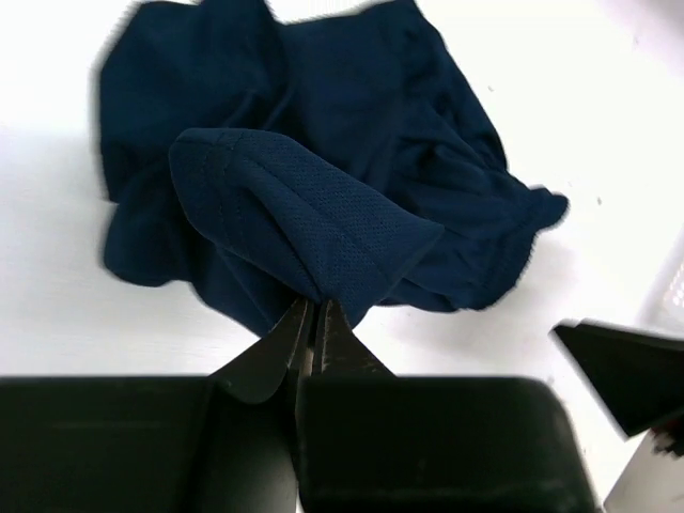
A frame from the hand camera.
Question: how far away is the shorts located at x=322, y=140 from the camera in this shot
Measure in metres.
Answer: 0.307 m

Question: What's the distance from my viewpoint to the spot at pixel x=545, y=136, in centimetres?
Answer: 41.6 cm

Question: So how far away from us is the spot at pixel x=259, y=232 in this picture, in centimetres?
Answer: 15.2 cm

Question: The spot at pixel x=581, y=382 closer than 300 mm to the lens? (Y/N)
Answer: N

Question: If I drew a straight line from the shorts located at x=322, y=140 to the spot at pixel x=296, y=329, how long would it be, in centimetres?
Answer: 22.4 cm

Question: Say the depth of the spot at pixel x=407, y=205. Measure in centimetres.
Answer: 33.6 cm

